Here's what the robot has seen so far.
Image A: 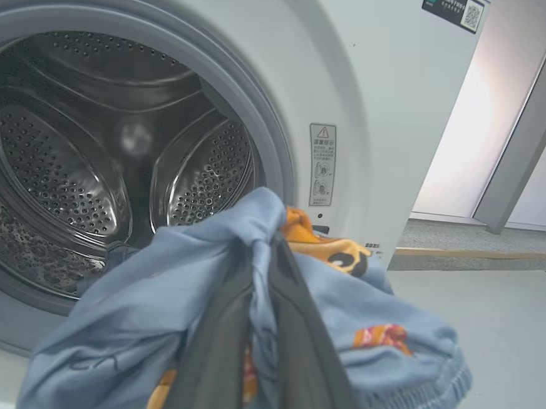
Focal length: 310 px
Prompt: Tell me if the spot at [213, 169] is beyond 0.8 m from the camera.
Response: no

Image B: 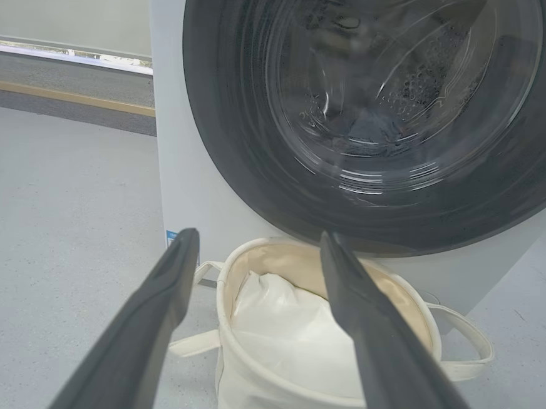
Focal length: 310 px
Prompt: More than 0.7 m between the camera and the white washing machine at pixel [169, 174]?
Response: no

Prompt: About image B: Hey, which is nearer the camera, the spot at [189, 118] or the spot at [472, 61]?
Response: The spot at [472, 61], it seems.

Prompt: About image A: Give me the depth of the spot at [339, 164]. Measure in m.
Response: It's roughly 0.299 m from the lens.

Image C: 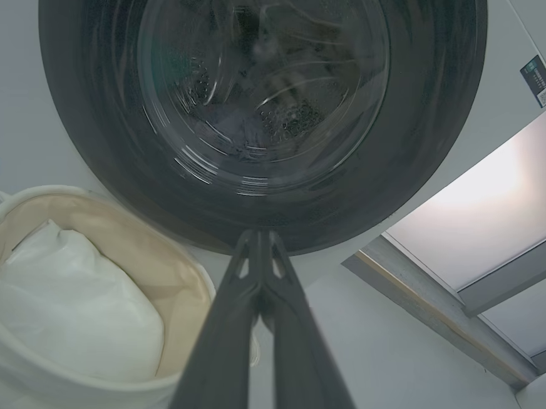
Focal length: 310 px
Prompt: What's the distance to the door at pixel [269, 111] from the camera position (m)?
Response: The door at pixel [269, 111] sits about 0.434 m away.

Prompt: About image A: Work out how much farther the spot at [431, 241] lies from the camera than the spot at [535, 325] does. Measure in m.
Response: Just about 0.282 m.

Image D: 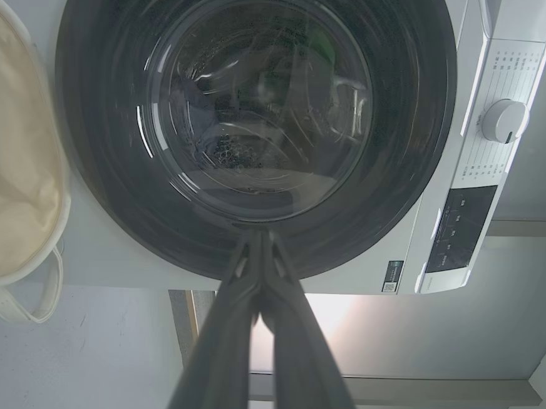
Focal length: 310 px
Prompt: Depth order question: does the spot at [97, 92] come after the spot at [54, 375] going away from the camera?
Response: no

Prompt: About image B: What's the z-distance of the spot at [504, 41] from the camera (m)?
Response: Roughly 0.339 m from the viewpoint.

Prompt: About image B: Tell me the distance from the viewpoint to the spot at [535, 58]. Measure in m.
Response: The depth is 0.330 m.

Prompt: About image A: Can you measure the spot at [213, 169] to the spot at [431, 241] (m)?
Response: Just about 1.191 m.

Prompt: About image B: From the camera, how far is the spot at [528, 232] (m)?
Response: Around 0.465 m.

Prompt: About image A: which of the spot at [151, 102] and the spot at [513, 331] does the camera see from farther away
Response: I think the spot at [513, 331].

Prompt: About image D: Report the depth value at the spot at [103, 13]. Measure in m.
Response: Roughly 0.336 m.

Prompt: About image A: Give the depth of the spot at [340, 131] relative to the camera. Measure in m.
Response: 0.282 m from the camera.

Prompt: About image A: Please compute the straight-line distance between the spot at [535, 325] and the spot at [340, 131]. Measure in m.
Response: Looks like 1.377 m.

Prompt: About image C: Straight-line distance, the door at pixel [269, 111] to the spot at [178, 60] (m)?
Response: Best guess: 0.135 m.

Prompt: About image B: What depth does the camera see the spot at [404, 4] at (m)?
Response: About 0.348 m from the camera.

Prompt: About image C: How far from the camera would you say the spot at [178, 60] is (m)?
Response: I'd say 0.392 m.

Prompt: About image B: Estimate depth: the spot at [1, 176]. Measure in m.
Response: I'd say 0.922 m.

